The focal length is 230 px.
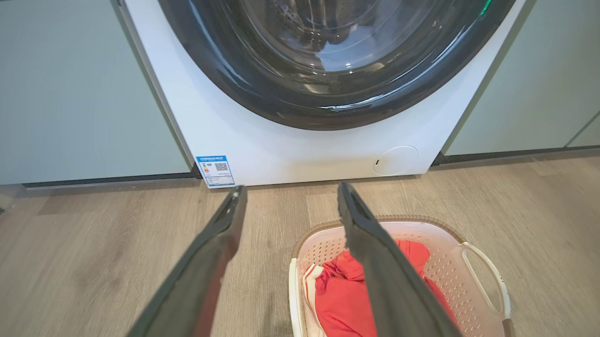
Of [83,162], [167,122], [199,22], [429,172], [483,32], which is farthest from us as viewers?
[429,172]

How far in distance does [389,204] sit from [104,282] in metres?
0.686

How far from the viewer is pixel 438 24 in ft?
1.108

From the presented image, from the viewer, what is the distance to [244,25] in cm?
33.8

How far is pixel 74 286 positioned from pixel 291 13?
69.8 centimetres

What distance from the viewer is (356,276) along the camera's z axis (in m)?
0.416

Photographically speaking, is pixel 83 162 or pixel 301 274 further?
pixel 83 162

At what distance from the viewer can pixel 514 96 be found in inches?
19.47

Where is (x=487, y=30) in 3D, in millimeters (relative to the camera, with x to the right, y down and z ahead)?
(279, -194, 328)

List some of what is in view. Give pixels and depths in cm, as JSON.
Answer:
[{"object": "small round cover", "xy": [396, 160], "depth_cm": 58.9}]

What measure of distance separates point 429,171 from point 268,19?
61.2cm

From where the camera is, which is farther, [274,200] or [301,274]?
[274,200]

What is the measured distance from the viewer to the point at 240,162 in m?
0.542

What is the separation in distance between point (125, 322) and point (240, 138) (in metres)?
0.420

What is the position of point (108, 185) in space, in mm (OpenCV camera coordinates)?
(-555, 70, 658)

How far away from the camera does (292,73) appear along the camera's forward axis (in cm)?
38.4

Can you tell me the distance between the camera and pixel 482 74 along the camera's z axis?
16.89 inches

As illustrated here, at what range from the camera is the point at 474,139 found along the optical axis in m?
0.583
